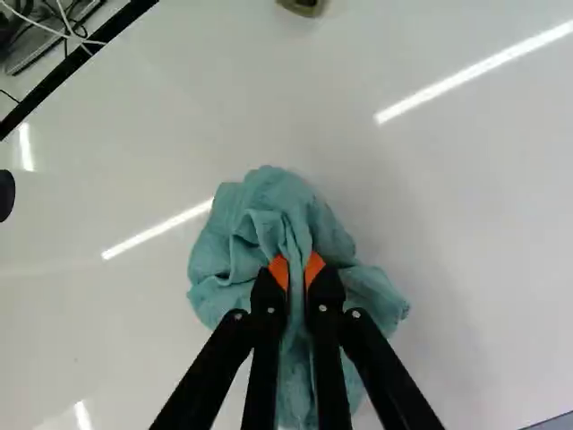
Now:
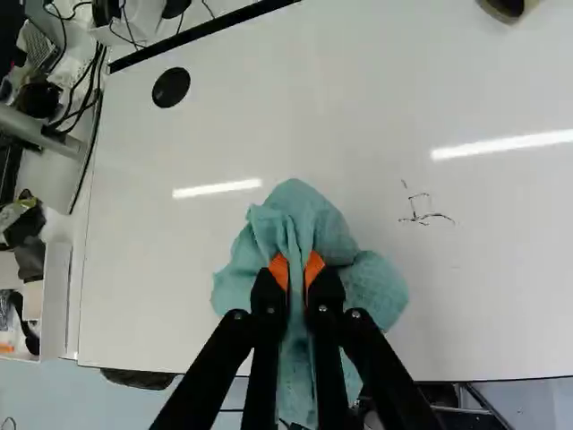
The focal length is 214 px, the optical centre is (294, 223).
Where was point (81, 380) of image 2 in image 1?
out of view
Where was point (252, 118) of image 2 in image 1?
[77, 214]
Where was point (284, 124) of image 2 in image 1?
[108, 215]
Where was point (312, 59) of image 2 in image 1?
[118, 125]
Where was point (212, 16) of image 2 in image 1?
[16, 101]
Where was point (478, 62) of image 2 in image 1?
[286, 82]
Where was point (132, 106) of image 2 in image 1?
out of view
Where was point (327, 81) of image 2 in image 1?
[138, 150]
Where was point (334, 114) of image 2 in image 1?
[154, 189]
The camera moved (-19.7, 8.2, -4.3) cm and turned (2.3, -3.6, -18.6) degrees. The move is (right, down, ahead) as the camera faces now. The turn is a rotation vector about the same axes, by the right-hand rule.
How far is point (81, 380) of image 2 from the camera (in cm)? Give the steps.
Match in image 1: out of view, so can't triangulate
Estimated depth ≈ 118.2 cm
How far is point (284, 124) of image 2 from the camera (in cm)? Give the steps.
Match in image 1: (108, 215)
Lens distortion: small
With the camera's turn undone = (108, 215) rotated by (-2.3, 3.6, 18.6) degrees = (141, 170)
Parallax in x = 141 - 284 = -143 px
Pixels from centre = 141 - 294 = -153 px
Depth = (focal length * move right - pixels from centre * move ahead) / parallax = (214 * (-19.7) - (-153) * (-4.3)) / (-143) = (-4215.8 - 657.9) / (-143) = -4873.7 / (-143) = 34.1 cm
